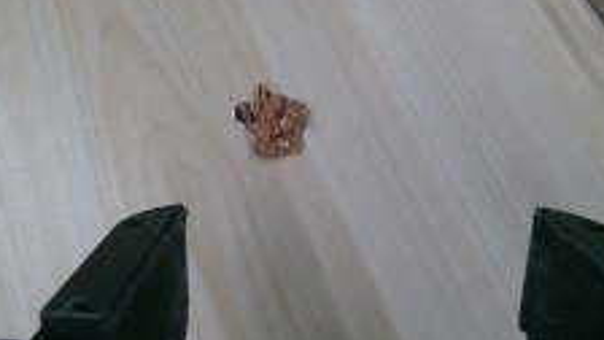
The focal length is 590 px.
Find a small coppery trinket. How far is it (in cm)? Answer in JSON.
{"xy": [270, 122], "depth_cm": 16.1}
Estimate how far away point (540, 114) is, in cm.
16.6
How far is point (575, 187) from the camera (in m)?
0.160
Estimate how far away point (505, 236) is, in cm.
15.6
